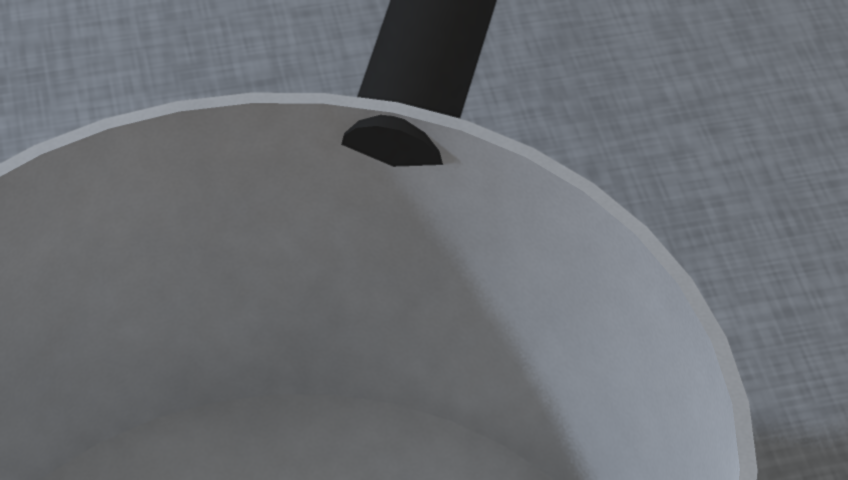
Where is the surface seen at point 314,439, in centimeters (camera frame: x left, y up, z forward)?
(2.5, -4.5, 48.2)

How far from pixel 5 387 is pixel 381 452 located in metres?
0.09

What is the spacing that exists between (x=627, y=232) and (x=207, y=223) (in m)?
0.09

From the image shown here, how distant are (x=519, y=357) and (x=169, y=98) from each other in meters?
0.15

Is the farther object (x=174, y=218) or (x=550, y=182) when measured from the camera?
(x=174, y=218)

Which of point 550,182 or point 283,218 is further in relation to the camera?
point 283,218

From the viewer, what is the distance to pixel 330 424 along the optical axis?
48.5cm

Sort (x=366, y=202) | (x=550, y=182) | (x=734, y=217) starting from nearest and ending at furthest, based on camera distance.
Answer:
(x=550, y=182), (x=366, y=202), (x=734, y=217)

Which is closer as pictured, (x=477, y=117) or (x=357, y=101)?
(x=357, y=101)

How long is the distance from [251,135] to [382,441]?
0.09 meters

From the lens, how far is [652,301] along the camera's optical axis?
1.330 feet

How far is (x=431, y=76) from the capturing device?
0.43 m

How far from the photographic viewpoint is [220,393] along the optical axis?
487 mm

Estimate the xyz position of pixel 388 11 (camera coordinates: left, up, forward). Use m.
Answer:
(0.007, 0.048, 0.444)

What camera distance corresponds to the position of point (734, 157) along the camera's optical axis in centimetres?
54.8

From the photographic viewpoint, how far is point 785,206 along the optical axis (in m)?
0.54

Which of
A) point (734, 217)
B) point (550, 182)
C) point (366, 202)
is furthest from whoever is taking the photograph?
point (734, 217)

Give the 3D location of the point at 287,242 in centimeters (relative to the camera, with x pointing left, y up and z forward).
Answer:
(2.9, -0.1, 45.4)

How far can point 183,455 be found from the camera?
0.48 meters

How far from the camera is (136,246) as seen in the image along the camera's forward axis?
1.461ft

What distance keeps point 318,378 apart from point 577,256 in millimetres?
89

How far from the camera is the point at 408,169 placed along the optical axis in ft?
1.42
